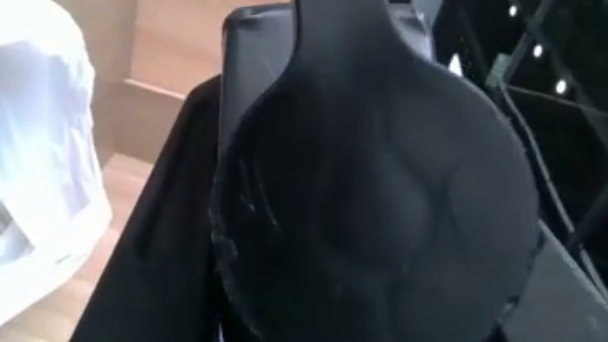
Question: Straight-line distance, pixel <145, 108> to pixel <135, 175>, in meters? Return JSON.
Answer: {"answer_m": 0.112}

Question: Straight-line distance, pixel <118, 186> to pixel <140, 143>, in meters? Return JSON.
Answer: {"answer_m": 0.096}

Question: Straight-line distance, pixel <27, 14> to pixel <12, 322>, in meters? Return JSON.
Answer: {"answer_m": 0.397}

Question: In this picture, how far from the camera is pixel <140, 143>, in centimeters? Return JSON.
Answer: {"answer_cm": 91.0}

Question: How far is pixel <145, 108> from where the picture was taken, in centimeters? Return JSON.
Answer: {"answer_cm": 87.6}

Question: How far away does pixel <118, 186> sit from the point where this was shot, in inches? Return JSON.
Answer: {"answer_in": 33.4}

